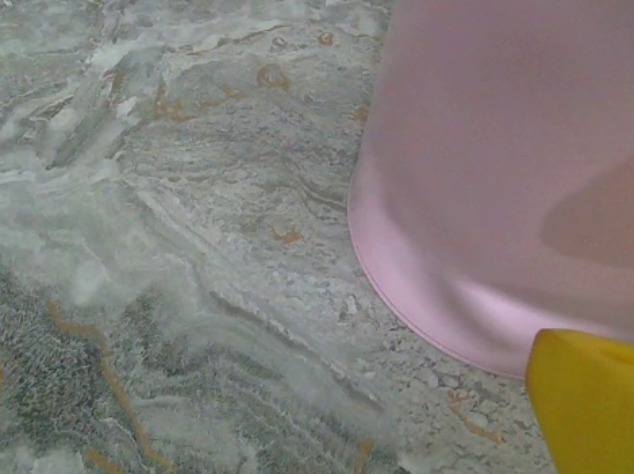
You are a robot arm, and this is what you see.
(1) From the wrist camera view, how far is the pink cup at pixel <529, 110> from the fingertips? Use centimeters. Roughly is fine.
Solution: It's 6 centimeters.
